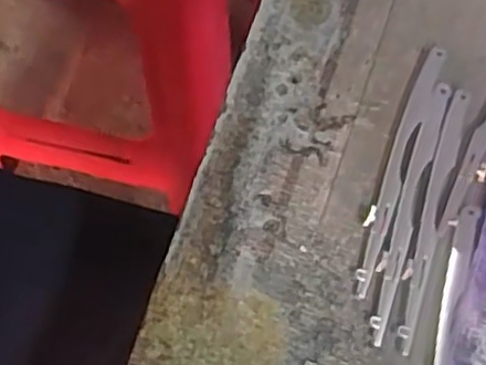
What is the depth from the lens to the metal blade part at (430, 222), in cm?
25.6
